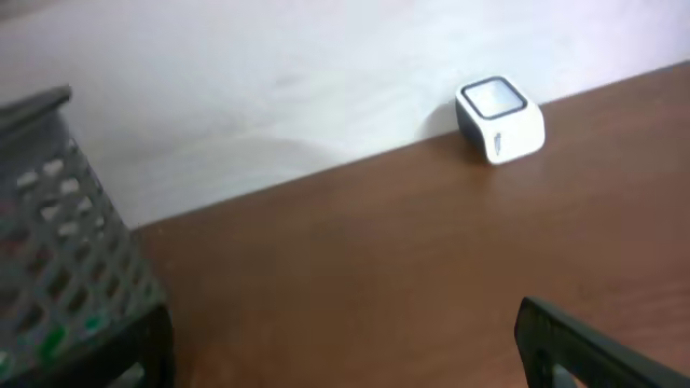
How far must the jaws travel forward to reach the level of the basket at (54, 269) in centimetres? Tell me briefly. 14.5 centimeters more.
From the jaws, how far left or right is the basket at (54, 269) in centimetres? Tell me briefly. Just about 22.7 centimeters to the left.
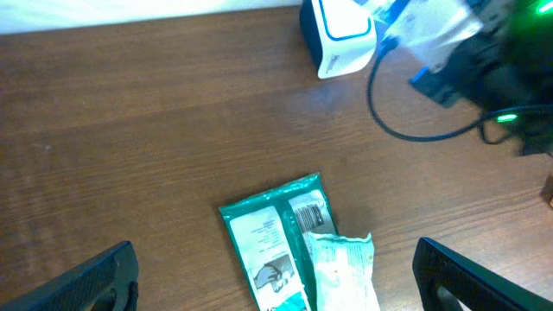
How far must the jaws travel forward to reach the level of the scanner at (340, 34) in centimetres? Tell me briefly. 35.3 centimeters more.
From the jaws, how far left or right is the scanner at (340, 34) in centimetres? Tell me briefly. Just about 8.7 centimeters to the right.
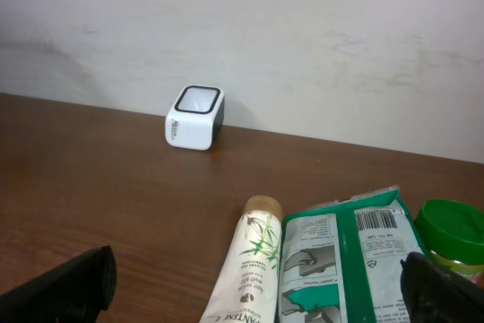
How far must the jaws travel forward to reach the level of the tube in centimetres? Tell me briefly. 13.1 centimeters more.
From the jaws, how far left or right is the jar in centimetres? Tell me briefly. Just about 17.9 centimeters to the right.
